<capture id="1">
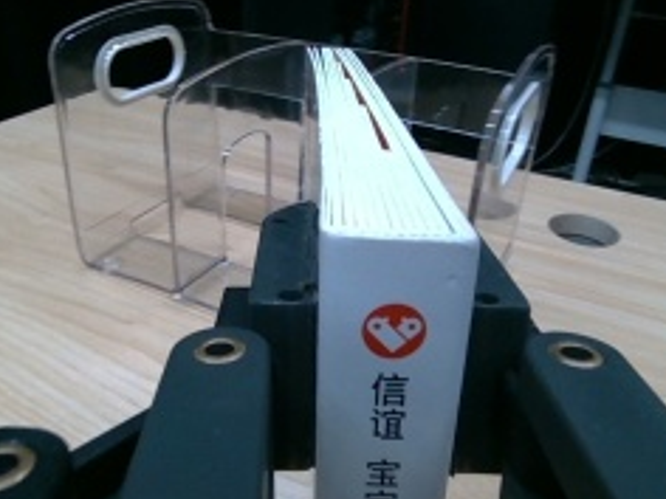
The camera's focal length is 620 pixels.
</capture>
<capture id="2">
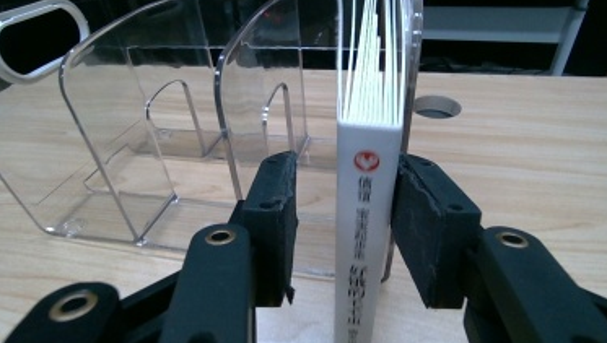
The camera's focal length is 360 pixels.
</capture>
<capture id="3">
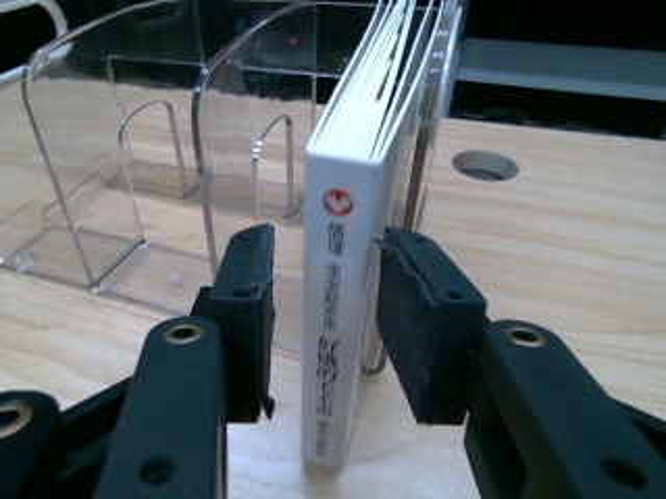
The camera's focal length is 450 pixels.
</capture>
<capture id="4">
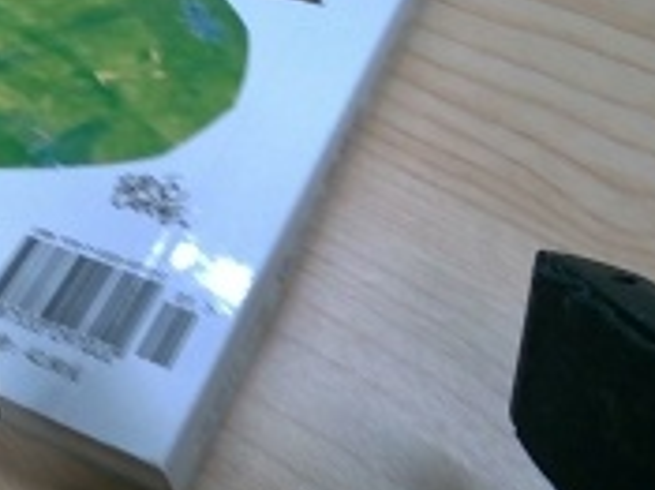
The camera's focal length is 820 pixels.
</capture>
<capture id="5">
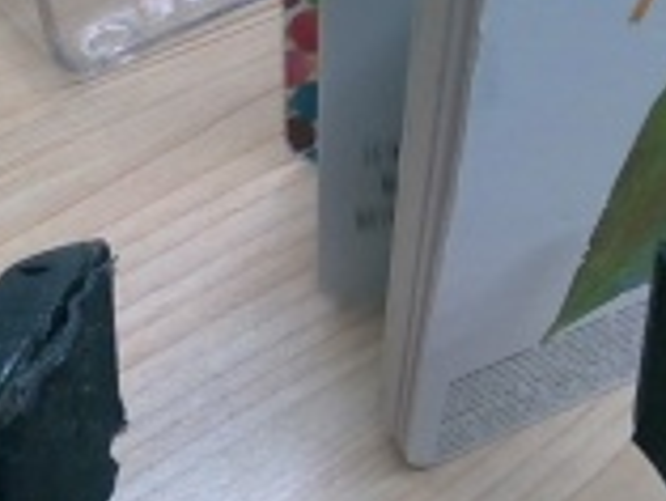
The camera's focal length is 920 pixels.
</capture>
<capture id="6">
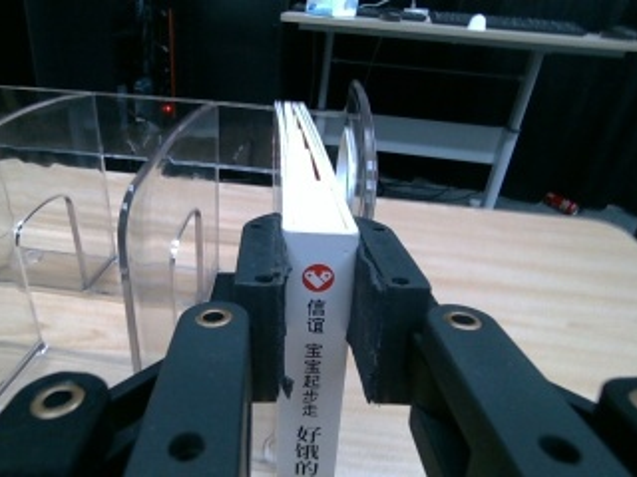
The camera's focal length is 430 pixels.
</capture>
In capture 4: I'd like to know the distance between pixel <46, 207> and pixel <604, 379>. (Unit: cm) 7.9 centimetres
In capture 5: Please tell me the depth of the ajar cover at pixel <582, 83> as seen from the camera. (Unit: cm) 11.4 centimetres
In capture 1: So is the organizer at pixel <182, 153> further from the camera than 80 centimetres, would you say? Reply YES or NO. NO
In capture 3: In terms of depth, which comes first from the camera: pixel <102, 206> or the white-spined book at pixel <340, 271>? The white-spined book at pixel <340, 271>
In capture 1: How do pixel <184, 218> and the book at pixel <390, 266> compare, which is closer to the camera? The book at pixel <390, 266>
